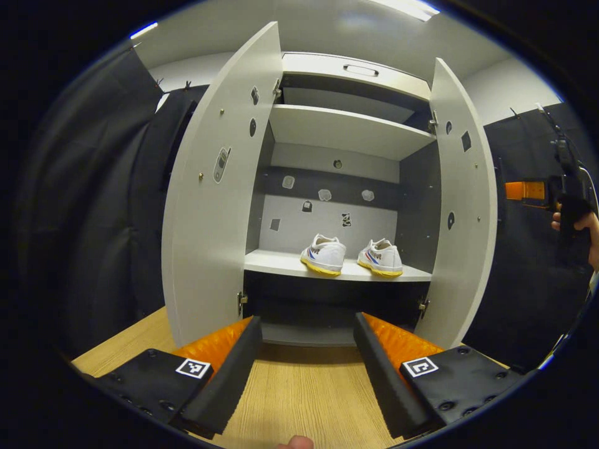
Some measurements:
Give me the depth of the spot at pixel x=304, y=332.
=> 0.438 m.
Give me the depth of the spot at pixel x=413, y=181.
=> 0.570 m.
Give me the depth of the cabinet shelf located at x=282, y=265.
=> 0.443 m.
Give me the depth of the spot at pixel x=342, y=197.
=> 0.693 m.
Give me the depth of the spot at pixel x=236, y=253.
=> 0.358 m.
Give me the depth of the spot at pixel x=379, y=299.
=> 0.666 m.
